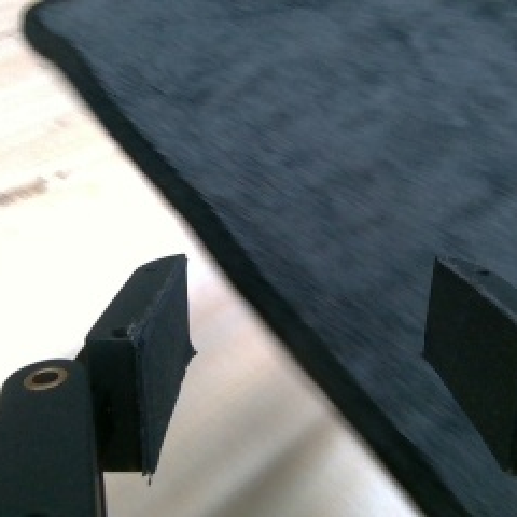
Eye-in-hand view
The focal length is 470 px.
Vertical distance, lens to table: 13.8 cm
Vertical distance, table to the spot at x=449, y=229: 0.0 cm
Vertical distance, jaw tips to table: 3.7 cm
